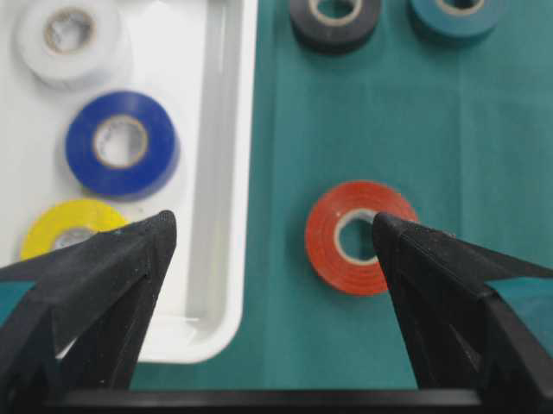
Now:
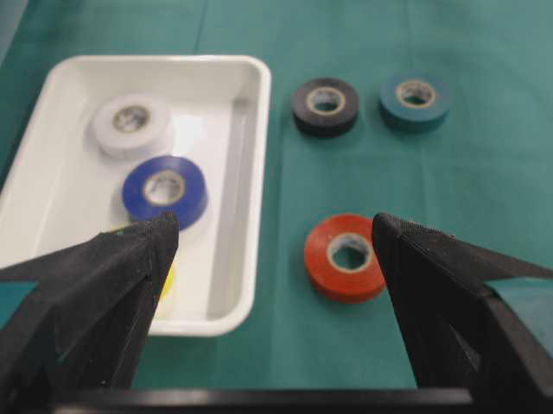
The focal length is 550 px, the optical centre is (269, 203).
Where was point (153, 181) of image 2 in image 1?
[106, 128]
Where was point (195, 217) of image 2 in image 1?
[164, 181]
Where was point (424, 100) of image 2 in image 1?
[470, 2]
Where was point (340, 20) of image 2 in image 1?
out of view
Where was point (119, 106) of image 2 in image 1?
[51, 9]
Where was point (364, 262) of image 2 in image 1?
hidden
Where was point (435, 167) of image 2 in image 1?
[476, 102]
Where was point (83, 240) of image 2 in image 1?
[23, 209]
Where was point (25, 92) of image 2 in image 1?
out of view
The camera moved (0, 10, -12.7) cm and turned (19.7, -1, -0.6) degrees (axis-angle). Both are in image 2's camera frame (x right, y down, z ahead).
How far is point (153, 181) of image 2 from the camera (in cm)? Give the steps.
Match in image 1: (106, 128)
Lens distortion: small
Without the rotation = (106, 128) rotated by (-19.7, 1, 0.6) degrees = (114, 317)
Disparity in y = 317 − 181 = 136 px
Pixels from centre = 317 − 203 = 114 px
Depth = (focal length × move down − pixels from centre × move ahead) ÷ disparity = (550 × 10 − 114 × (-12.7)) ÷ 136 = (5500 − (-1447.8)) ÷ 136 = 6947.8 ÷ 136 = 51.1 cm
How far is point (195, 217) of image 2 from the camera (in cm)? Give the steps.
Match in image 1: (164, 181)
Lens distortion: small
Without the rotation = (164, 181) rotated by (-19.7, 1, 0.6) degrees = (169, 374)
Disparity in y = 374 − 217 = 157 px
Pixels from centre = 374 − 203 = 171 px
Depth = (focal length × move down − pixels from centre × move ahead) ÷ disparity = (550 × 10 − 171 × (-12.7)) ÷ 157 = (5500 − (-2171.7)) ÷ 157 = 7671.7 ÷ 157 = 48.9 cm
